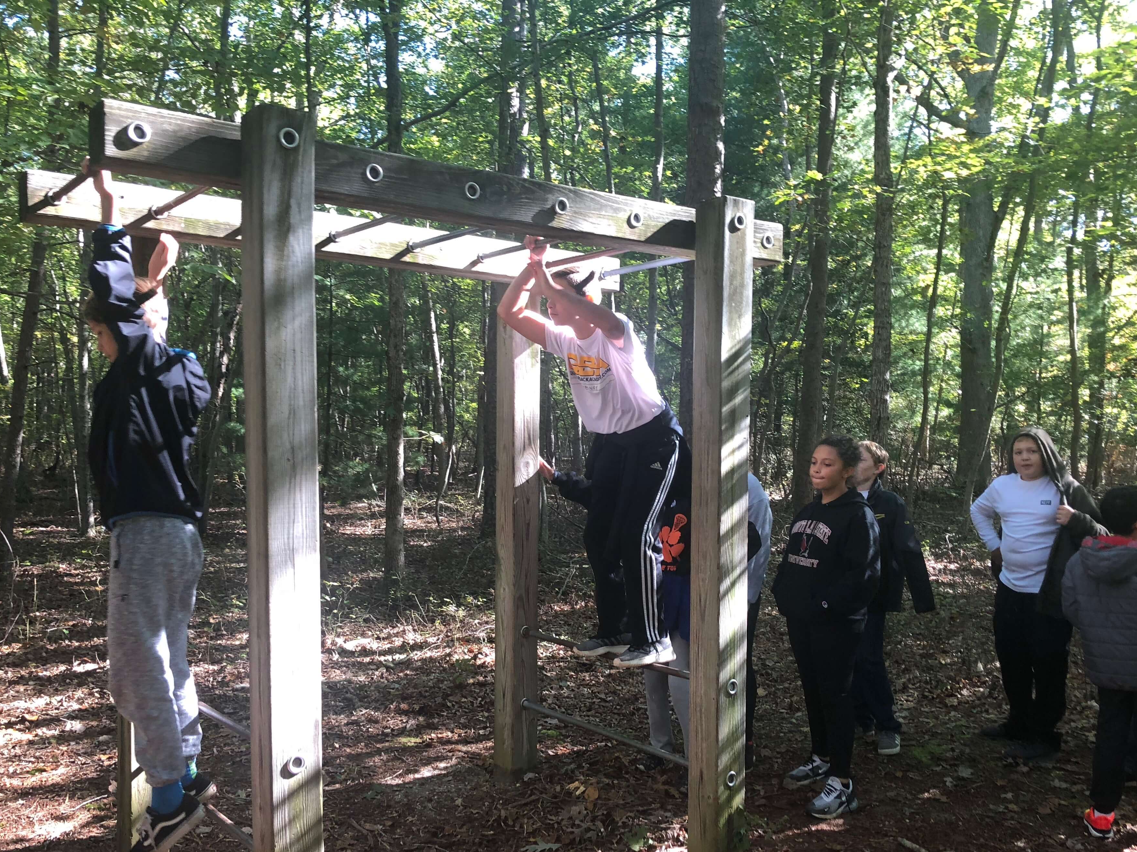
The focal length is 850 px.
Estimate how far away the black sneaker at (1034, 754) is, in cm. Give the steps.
Edge pixels: (1003, 753), (1060, 753)
Real size parallel to the image plane ≈ 34.2 cm
Size in pixels = 1060 − 1003 = 57 px
Depth = focal length × real size ÷ size in pixels = 850 × 34.2 ÷ 57 = 510.0 cm
